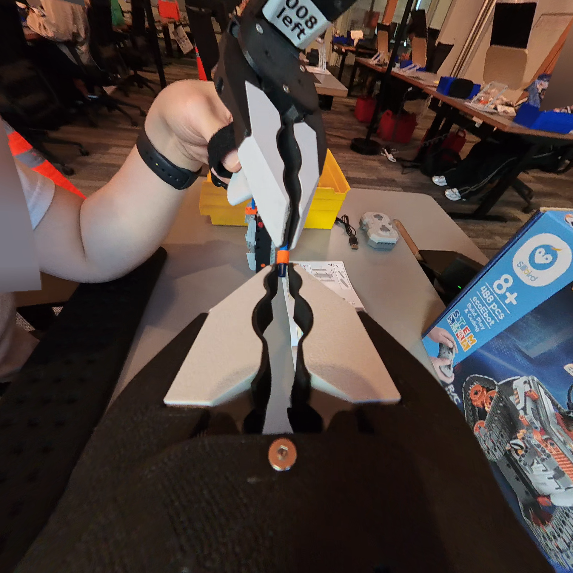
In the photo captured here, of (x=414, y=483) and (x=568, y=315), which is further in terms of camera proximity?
(x=568, y=315)

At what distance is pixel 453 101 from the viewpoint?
1.93 metres

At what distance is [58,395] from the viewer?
0.834ft

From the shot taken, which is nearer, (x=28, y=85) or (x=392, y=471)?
(x=392, y=471)

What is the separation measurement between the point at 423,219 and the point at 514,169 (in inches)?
75.82

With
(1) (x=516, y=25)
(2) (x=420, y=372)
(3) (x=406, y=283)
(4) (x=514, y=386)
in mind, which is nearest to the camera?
(2) (x=420, y=372)

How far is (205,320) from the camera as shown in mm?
92

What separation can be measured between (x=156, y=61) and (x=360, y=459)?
3.56 meters

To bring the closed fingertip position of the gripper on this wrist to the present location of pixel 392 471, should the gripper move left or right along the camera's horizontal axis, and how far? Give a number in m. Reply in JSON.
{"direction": "right", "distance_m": 0.023}

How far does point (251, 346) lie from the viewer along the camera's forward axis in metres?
0.08

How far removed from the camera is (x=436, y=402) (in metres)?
0.06

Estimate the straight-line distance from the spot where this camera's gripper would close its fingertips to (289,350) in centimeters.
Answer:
21.4

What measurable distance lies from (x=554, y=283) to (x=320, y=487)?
0.27 m

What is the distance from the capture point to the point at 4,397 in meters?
0.25

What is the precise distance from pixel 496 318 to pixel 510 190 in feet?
11.57

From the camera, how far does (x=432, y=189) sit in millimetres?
2476

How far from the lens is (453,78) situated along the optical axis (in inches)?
79.85

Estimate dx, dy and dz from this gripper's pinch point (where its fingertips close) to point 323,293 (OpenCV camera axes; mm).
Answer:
(18, 16, -46)

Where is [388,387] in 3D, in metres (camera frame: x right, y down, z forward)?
(0.029, 0.028, 0.067)

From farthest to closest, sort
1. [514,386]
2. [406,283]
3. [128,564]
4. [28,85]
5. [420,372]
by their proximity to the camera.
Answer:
[28,85] > [406,283] > [514,386] > [420,372] > [128,564]

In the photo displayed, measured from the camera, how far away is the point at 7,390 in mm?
253

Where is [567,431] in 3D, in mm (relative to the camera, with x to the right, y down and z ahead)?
(220, 113, 189)

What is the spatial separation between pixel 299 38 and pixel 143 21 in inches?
204.83

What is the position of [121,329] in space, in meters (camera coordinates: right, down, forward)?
(-0.216, 0.056, 0.314)

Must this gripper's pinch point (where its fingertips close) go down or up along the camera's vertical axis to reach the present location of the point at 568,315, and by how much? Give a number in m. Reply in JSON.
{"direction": "down", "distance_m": 0.036}

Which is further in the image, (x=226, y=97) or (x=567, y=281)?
(x=567, y=281)

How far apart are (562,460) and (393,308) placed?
0.809 ft
